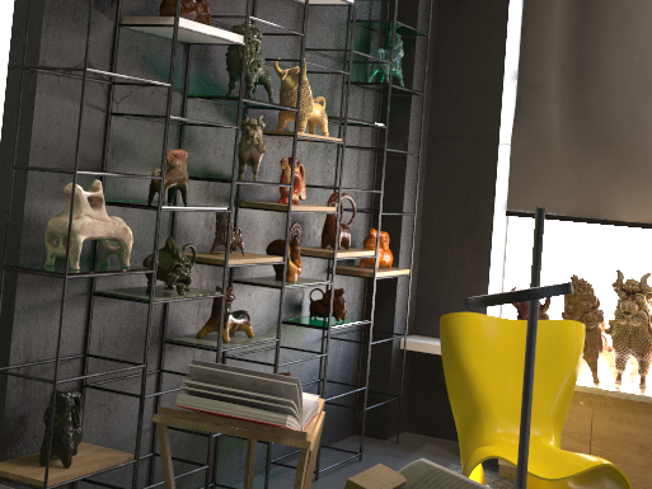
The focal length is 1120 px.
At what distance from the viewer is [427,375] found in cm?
664

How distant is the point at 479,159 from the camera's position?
6.47 metres

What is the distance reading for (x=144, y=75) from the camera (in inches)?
171

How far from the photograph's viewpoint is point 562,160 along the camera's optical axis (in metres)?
6.25

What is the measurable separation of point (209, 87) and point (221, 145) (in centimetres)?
28

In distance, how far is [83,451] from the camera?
410 centimetres

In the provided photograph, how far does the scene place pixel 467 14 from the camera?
648 centimetres

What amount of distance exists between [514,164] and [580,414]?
148 cm

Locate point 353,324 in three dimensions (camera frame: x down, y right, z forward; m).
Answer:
(0.39, 0.14, 5.70)

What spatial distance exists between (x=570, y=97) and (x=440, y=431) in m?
2.04

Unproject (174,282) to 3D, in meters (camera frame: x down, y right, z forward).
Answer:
(0.14, -0.56, 4.18)

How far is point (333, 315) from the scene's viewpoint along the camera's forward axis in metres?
5.69

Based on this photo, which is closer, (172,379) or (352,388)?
(172,379)

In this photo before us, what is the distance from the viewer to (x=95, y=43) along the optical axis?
4056 millimetres

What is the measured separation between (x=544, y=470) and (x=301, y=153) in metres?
1.95

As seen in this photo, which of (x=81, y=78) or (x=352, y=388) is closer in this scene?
(x=81, y=78)

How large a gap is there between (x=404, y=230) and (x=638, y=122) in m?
1.42

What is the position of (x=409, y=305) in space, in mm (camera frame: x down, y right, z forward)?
(346, 484, 6594)

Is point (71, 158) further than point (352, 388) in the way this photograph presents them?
No

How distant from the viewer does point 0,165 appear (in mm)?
3788

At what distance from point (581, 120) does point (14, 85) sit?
11.3ft

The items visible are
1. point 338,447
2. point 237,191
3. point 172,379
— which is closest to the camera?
point 172,379

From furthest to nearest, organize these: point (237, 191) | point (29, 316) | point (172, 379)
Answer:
point (237, 191) > point (172, 379) > point (29, 316)
